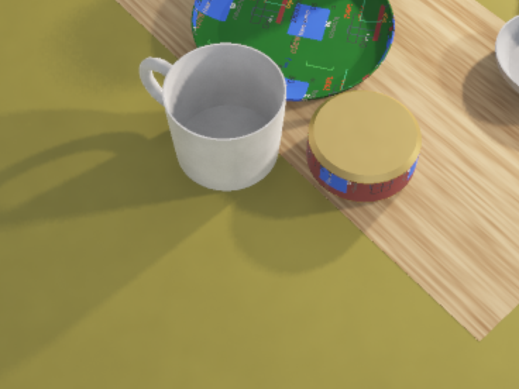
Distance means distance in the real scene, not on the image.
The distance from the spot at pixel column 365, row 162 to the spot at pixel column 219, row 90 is 13.3 centimeters.
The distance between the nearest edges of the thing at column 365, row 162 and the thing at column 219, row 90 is 1.9 centimeters.
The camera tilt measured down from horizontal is 59°.
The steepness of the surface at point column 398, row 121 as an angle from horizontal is 0°.
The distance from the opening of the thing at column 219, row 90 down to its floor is 6.9 centimeters.
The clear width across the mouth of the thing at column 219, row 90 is 8.5 centimeters.
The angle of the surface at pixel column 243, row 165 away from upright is 4°.
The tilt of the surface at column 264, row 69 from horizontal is 87°.
